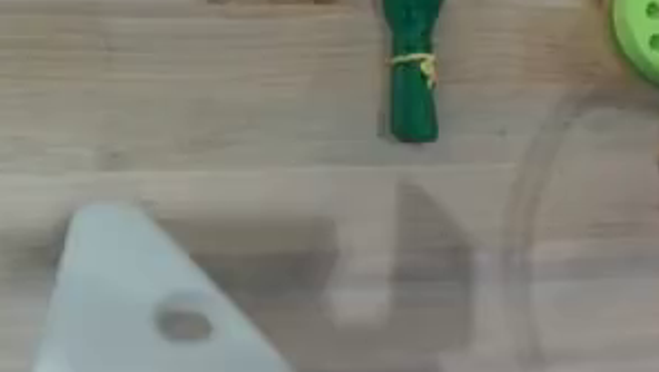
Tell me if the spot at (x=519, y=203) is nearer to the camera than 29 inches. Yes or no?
Yes
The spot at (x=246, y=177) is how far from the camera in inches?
17.7 inches
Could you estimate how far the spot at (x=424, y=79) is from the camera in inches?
18.1 inches
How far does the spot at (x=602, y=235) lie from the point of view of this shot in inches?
19.2 inches
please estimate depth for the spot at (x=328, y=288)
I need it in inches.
17.6 inches
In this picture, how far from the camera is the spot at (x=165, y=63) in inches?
17.8 inches
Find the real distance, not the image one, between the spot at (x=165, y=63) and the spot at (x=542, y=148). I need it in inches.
8.9 inches
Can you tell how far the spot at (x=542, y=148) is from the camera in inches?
19.3 inches
